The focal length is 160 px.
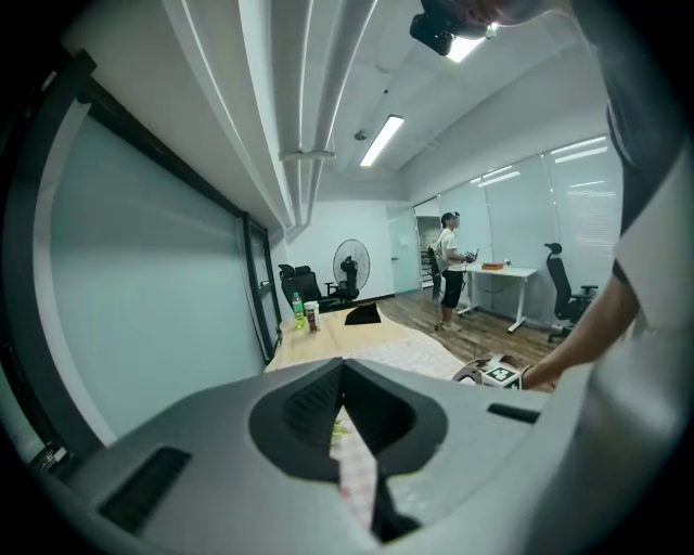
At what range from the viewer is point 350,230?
3531 mm

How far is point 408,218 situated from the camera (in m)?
3.83

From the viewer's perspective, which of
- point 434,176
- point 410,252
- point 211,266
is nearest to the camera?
point 211,266

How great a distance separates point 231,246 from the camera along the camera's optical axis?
123.8 centimetres

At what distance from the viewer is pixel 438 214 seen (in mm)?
3251

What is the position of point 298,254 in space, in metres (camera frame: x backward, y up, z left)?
(-3.316, 0.481, 1.013)

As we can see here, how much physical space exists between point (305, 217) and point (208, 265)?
243.4cm

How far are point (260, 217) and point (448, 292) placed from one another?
256.5cm

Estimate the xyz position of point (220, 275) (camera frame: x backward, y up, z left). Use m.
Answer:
(-1.013, 0.009, 0.916)

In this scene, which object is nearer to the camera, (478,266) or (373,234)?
(478,266)

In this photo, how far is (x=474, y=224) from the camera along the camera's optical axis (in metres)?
2.29

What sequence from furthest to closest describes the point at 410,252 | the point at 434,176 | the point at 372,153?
the point at 410,252 → the point at 434,176 → the point at 372,153

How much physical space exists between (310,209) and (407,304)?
261.5 cm

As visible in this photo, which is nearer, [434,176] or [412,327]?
[412,327]

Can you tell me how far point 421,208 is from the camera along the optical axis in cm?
368.6

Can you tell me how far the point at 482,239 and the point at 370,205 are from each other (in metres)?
2.42

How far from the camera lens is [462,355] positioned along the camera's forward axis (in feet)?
4.93

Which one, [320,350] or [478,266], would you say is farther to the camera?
[478,266]

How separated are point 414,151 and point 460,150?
102.0 cm

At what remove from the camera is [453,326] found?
209.9 cm

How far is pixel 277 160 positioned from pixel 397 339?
1.66 metres

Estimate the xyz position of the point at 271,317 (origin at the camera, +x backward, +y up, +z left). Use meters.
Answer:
(-2.113, -0.554, 1.046)

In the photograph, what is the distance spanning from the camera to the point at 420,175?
3.20 m
